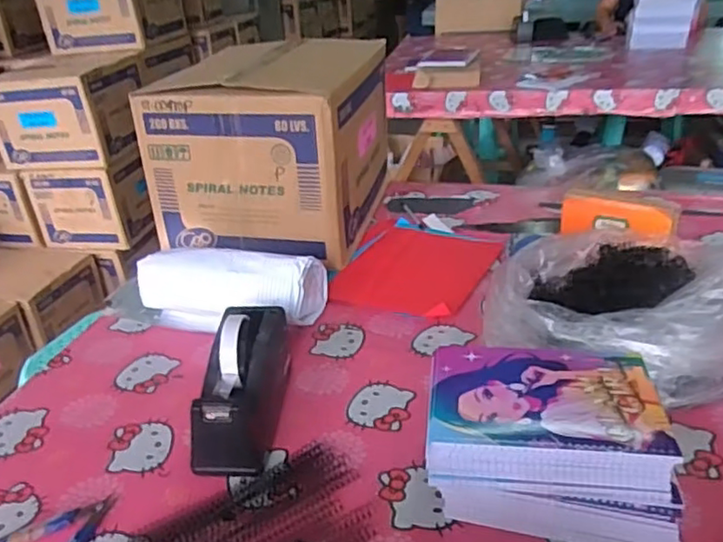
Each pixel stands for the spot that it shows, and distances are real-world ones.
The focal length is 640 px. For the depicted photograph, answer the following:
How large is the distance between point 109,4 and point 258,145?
78.01 inches

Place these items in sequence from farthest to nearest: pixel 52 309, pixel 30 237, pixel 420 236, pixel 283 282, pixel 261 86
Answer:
pixel 30 237 > pixel 52 309 > pixel 420 236 > pixel 261 86 > pixel 283 282

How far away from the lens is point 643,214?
3.219 ft

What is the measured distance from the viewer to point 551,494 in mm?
565

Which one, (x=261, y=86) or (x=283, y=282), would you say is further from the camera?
(x=261, y=86)

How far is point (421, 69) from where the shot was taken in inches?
91.87

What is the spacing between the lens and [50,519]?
62.4 cm

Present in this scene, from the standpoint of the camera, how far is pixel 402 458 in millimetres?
690

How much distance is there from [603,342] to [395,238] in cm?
53.2

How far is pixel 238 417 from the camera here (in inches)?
25.78

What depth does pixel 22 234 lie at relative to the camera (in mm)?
2520

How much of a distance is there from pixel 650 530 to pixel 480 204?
0.837 meters

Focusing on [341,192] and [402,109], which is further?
[402,109]

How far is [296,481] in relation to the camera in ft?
2.168

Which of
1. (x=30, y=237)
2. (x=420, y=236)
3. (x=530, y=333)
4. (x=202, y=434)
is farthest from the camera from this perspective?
(x=30, y=237)

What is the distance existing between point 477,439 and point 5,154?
240.6 cm

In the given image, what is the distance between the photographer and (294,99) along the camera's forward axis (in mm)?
959

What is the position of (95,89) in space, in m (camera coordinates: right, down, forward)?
(-0.928, -0.634, 2.192)

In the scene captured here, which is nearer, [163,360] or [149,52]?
[163,360]

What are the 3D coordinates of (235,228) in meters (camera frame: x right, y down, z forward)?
(-0.216, -0.074, 1.086)

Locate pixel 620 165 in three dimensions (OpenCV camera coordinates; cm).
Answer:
(94.7, -38.6, 238.9)

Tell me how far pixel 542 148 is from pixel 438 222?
1.506 m

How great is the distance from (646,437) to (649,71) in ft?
7.158
